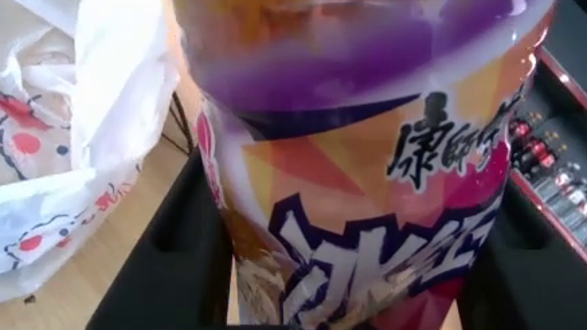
Of the two, the spot at pixel (402, 264) and the spot at pixel (136, 199), which is closest to the camera?
[A] the spot at pixel (136, 199)
[B] the spot at pixel (402, 264)
Answer: B
camera to the spot at pixel (238, 83) distance pls
No need to be exact.
Answer: 0.06 m.
Which is closer to the camera if you compare the spot at pixel (192, 246) and the spot at pixel (148, 191)?
[A] the spot at pixel (192, 246)
[B] the spot at pixel (148, 191)
Answer: A
